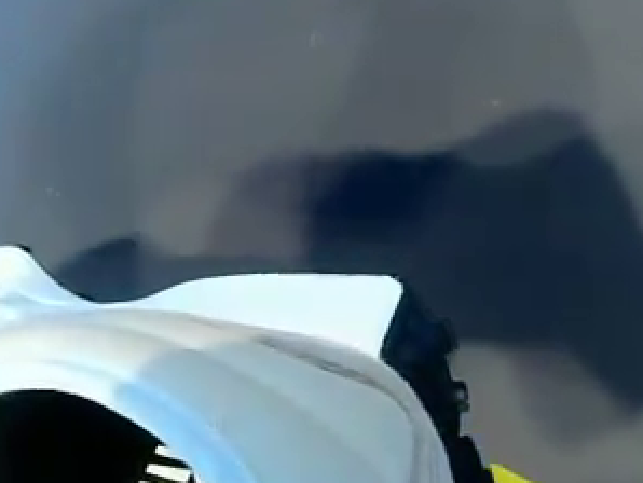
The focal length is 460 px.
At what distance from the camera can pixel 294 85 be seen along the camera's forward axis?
243 millimetres

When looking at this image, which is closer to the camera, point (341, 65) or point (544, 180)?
point (544, 180)

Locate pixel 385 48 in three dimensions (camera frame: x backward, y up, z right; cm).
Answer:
(-23.3, 10.6, 2.9)

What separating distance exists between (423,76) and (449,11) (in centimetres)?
4.3

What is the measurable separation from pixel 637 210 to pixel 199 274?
24.7cm

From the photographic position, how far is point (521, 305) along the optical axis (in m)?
0.22

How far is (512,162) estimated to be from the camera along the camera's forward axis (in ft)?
0.72

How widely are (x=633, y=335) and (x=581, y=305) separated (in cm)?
3.8

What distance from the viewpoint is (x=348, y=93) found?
9.32 inches

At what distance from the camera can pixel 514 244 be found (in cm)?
21.8

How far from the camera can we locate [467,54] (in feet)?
0.73

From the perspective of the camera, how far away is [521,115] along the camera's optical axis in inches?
8.56

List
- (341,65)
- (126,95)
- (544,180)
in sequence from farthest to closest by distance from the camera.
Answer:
(126,95) → (341,65) → (544,180)

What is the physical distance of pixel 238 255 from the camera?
0.25 metres

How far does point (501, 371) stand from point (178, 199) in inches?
8.08

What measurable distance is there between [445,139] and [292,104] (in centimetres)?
8.5

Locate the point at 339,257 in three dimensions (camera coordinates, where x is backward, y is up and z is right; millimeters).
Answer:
(-238, -8, 9)

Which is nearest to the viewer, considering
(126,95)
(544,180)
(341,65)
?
(544,180)

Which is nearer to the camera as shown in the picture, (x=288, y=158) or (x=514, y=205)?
(x=514, y=205)

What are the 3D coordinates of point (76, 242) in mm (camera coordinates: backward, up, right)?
(-276, 4, -167)

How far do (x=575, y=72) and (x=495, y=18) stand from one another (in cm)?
5.4

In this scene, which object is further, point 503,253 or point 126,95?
point 126,95

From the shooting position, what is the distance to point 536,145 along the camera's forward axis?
21.6 centimetres
